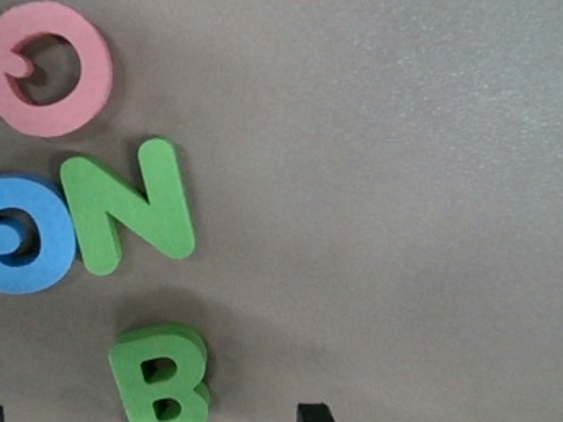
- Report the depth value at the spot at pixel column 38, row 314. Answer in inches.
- Roughly 6.7 inches.
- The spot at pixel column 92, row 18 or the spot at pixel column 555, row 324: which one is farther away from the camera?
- The spot at pixel column 555, row 324, by depth.
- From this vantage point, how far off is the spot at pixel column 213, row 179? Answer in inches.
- That's 6.5 inches.
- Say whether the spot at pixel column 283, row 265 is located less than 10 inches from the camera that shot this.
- Yep.
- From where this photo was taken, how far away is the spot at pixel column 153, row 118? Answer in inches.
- Estimated at 6.3 inches.
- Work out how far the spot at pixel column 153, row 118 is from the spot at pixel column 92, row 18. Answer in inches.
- Roughly 1.2 inches in a straight line.
